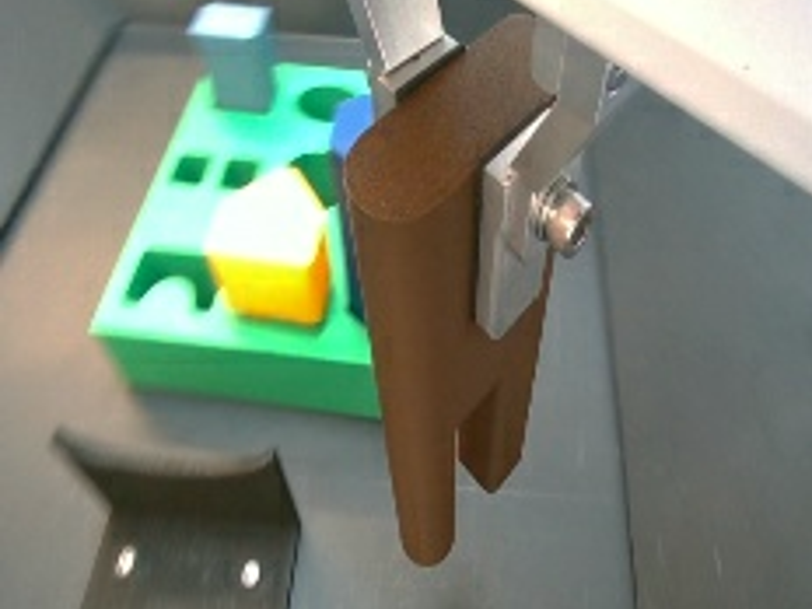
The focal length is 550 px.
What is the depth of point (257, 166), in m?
0.423
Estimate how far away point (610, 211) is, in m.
0.451
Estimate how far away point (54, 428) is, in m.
0.373
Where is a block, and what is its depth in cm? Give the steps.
Pixel: (267, 243)
Endpoints: (204, 246), (327, 246)
Size in the image = 327 − 204 = 123 px
Real size ≈ 7.0 cm
Distance from the camera = focal length × real size ÷ size in the image = 550 × 7.0 ÷ 123 = 31.3 cm
